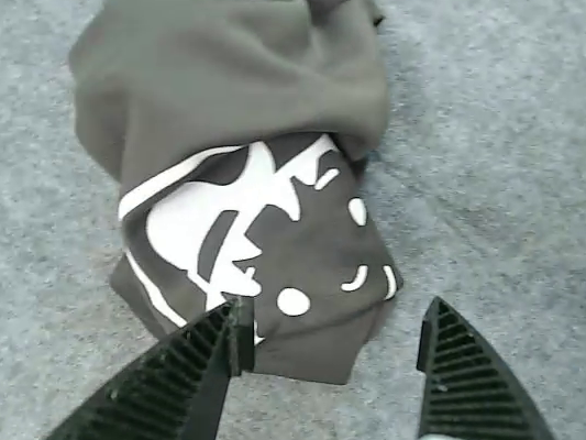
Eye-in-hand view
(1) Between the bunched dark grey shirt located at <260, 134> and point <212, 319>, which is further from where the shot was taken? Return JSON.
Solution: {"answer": "bunched dark grey shirt located at <260, 134>"}
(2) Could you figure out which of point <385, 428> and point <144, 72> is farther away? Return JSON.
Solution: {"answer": "point <385, 428>"}
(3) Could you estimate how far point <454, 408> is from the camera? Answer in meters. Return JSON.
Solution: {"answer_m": 0.090}
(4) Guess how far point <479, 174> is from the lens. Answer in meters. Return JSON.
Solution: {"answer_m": 0.226}
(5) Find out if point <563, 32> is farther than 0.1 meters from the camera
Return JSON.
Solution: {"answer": true}
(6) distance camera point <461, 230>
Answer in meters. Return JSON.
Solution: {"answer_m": 0.230}
